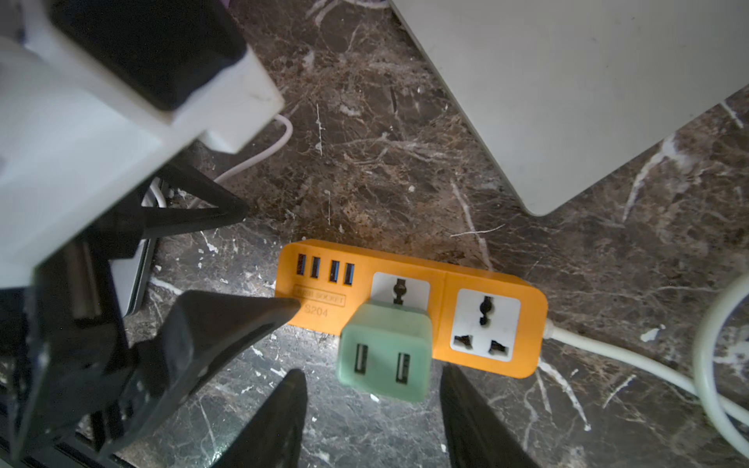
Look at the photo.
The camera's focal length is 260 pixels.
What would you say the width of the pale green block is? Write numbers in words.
Four centimetres

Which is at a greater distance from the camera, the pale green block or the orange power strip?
The orange power strip

